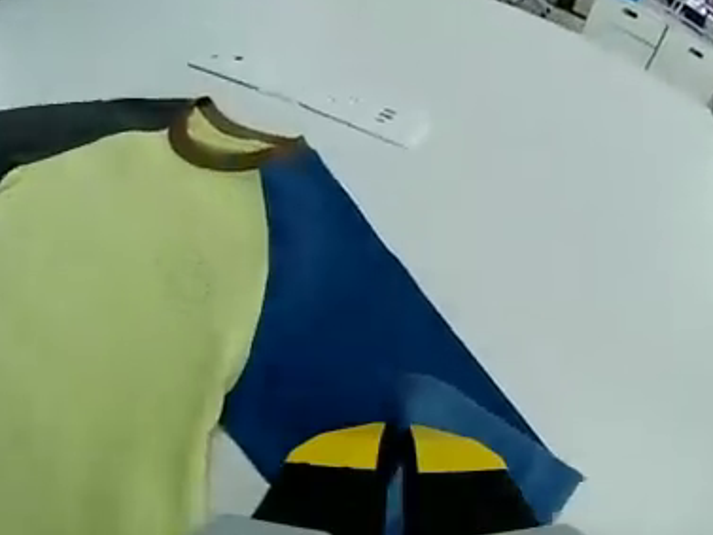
Along the viewing direction, how far away is the brown collar located at <229, 140> (mm)? A rough figure will do.
309 millimeters

what depth is the blue sleeve located at <333, 305> at
(Unit: mm) A rough figure will do.
231 millimeters

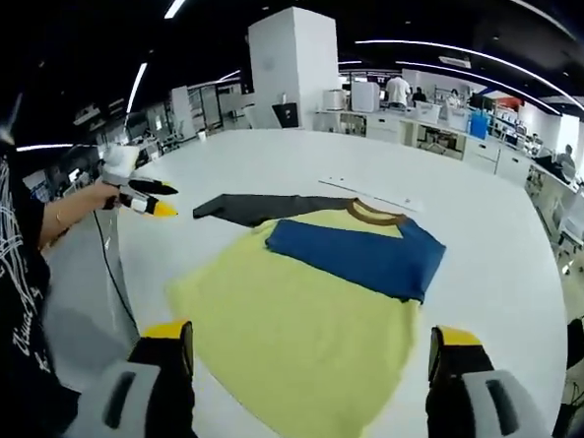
Along the viewing direction, how far away is the surface at <331, 197> (mm)? A rough figure will do.
504 millimeters

what depth is the shirt located at <308, 313> at
(Unit: mm) A rough figure will do.
254 millimeters

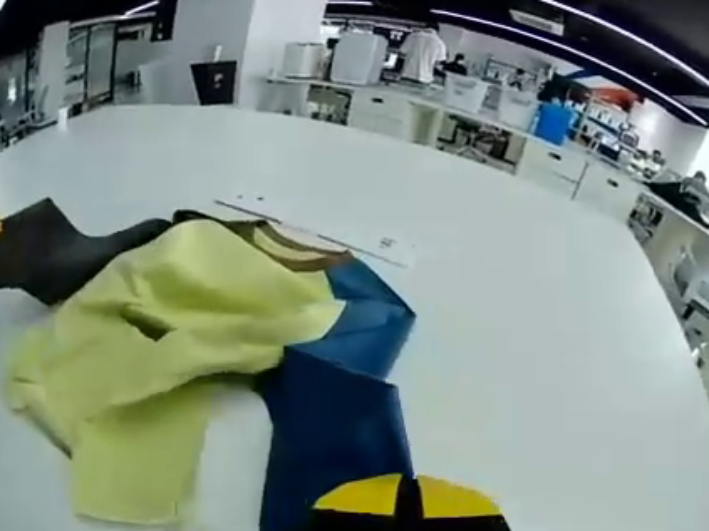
Along the viewing direction, how far away is the broad white desk located at <553, 352> (mm)? A rough figure will do.
302 millimeters

what depth is the surface at <342, 151> at
(Unit: mm) A rough figure will do.
749 millimeters

